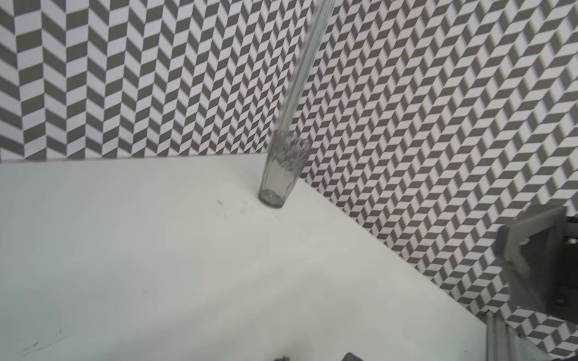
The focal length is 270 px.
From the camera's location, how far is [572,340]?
490 millimetres

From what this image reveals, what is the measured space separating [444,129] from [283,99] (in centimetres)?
43.0

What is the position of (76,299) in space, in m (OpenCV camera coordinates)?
(-0.223, 0.119, 0.294)

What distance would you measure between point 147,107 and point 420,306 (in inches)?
24.78

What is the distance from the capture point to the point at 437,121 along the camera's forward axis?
61.5cm

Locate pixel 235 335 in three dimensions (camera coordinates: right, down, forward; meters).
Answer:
(-0.064, 0.178, 0.321)

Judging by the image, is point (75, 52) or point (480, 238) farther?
point (480, 238)

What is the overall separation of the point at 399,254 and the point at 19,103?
762mm

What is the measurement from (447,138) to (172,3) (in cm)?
58.2

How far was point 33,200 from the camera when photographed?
1.274 ft

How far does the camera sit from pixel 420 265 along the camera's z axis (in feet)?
2.163

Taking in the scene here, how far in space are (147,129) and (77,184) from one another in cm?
15.6

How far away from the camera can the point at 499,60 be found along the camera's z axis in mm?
542

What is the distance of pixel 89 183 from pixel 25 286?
7.80 inches

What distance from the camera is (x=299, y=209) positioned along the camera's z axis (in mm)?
659

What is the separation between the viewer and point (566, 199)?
48.9 cm

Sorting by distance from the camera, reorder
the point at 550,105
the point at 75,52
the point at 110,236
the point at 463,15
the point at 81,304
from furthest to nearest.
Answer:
the point at 463,15, the point at 550,105, the point at 75,52, the point at 110,236, the point at 81,304

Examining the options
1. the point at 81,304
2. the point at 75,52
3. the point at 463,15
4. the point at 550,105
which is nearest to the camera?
the point at 81,304

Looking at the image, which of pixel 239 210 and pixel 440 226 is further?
pixel 440 226

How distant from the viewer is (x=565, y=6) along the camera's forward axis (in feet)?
1.575

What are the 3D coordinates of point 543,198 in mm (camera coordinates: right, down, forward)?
(505, 33, 509)

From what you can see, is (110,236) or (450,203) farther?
(450,203)

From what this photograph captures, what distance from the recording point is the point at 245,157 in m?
0.787
